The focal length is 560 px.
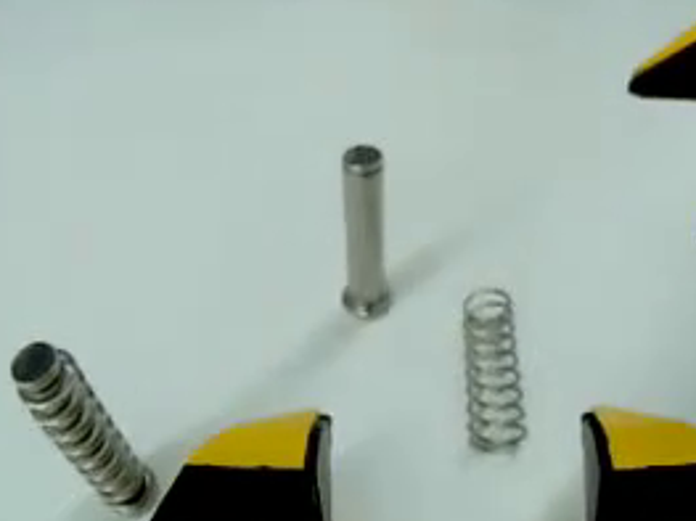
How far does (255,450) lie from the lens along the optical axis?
9.5cm

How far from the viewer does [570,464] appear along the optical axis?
0.456ft

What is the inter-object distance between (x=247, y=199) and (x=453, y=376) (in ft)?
0.389

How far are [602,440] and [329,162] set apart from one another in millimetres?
188

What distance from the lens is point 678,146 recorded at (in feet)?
0.842

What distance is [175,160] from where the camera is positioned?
0.854 ft

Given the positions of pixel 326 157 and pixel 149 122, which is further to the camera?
pixel 149 122

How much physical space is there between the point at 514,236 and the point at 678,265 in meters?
0.067

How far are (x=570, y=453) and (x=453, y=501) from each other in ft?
0.115

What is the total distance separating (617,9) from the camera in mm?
446

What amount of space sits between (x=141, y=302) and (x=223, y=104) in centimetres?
15.1

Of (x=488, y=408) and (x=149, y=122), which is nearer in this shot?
(x=488, y=408)

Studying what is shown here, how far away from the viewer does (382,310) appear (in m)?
0.187

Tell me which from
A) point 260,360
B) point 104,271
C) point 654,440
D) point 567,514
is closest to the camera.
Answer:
point 654,440

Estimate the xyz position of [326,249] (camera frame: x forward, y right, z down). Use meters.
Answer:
(0.210, -0.008, -0.004)

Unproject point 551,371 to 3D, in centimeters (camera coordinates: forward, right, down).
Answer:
(16.3, 6.1, 3.6)

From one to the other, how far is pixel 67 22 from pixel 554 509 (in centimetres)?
52.0

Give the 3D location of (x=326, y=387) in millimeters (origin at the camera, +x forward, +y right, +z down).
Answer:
(165, -7, 38)

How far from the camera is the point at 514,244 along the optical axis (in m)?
0.208

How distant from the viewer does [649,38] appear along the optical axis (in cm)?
38.5

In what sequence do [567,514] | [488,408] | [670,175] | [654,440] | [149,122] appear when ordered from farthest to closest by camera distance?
1. [149,122]
2. [670,175]
3. [488,408]
4. [567,514]
5. [654,440]

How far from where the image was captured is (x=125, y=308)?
0.190m

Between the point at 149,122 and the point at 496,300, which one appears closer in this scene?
the point at 496,300
